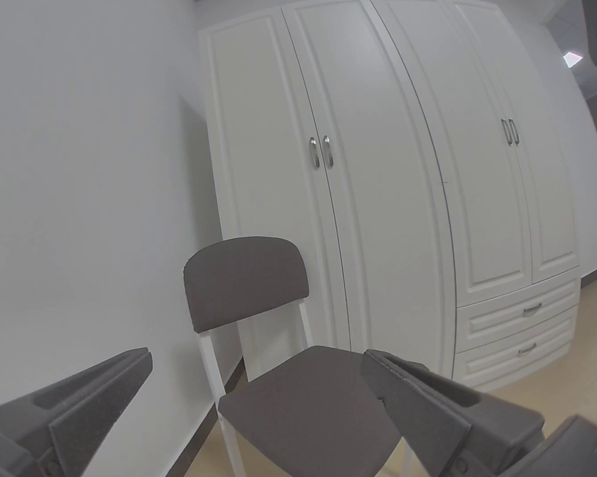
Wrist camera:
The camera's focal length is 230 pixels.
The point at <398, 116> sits 75.0 centimeters from the camera.
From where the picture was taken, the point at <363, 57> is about 74.9 centimeters away.
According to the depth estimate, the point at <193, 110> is 115.0 centimeters from the camera.
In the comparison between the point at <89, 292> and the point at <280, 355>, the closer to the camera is the point at <89, 292>.
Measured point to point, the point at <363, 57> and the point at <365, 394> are 106.1 centimeters apart.
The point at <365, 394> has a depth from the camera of 42.8 centimeters.
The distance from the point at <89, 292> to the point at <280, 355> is 65.3 centimeters.
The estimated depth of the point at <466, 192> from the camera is 74.4 centimeters.
